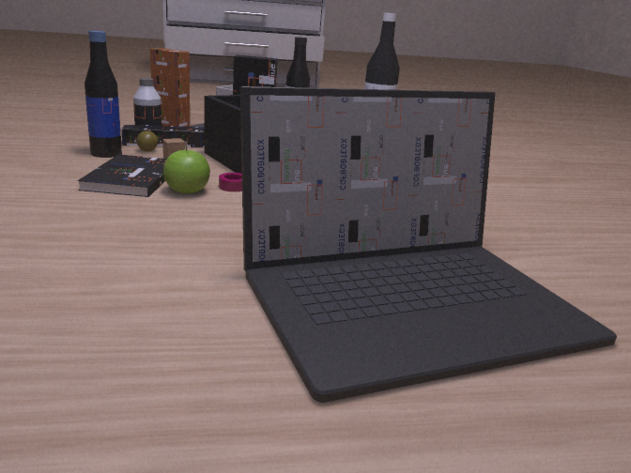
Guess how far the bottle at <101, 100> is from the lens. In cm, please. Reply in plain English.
Approximately 97.9 cm.

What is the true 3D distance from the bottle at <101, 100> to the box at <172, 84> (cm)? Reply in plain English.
About 27.0 cm, straight-line.

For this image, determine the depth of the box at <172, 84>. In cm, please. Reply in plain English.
That's 122.1 cm.

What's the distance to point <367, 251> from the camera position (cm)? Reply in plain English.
Close to 67.0 cm.

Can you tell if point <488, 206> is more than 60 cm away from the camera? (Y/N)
Y.

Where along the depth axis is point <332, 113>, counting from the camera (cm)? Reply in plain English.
Around 61.2 cm.

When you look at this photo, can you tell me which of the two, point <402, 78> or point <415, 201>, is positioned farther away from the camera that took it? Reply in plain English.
Point <402, 78> is more distant.

